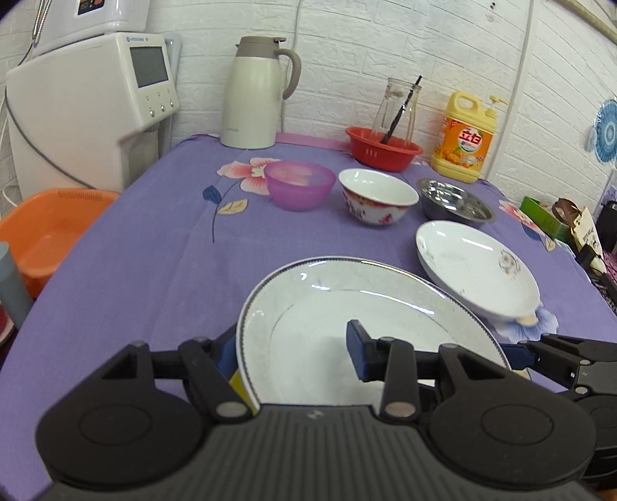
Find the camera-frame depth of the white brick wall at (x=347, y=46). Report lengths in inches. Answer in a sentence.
The white brick wall at (x=347, y=46) sits 22.7 inches from the camera.
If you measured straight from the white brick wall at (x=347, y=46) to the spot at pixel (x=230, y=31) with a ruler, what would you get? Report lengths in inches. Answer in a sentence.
Between the white brick wall at (x=347, y=46) and the spot at pixel (x=230, y=31), the distance is 11.7 inches.
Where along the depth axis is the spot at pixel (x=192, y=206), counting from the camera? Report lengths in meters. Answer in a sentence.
The z-distance from the camera to the spot at pixel (x=192, y=206) is 0.351 meters.
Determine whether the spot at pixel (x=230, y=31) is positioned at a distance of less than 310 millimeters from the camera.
no
